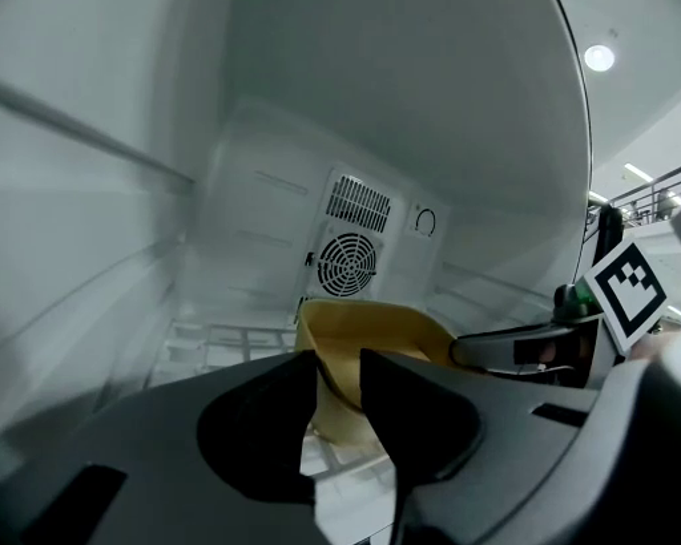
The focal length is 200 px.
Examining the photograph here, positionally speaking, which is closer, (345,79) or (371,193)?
(345,79)

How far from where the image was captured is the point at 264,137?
160 millimetres

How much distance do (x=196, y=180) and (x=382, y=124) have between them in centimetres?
16.5

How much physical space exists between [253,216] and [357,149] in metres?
0.14

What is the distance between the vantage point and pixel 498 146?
120mm

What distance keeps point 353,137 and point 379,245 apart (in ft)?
0.46

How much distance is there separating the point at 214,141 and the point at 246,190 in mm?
54

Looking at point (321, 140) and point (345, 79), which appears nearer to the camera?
point (345, 79)

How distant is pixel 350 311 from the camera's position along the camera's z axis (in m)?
0.17

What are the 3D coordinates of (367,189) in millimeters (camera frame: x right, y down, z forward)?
(34, -103, 234)

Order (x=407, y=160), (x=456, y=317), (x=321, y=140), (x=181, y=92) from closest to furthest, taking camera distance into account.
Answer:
(x=181, y=92)
(x=321, y=140)
(x=407, y=160)
(x=456, y=317)

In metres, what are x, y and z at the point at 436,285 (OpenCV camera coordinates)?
(0.163, 0.023, 0.324)

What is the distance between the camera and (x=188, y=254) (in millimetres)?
159

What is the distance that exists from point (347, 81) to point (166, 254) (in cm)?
17.0

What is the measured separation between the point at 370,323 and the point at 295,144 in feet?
0.63

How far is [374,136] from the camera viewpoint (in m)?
0.17

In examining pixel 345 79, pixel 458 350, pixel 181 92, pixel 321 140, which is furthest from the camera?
pixel 321 140

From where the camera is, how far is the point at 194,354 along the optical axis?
138mm

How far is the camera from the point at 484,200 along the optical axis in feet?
0.76

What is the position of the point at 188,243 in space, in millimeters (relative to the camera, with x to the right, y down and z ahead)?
(-138, -23, 154)

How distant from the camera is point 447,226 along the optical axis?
0.32 m

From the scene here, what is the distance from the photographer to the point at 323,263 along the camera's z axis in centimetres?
23.2

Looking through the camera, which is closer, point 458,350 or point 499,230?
point 458,350
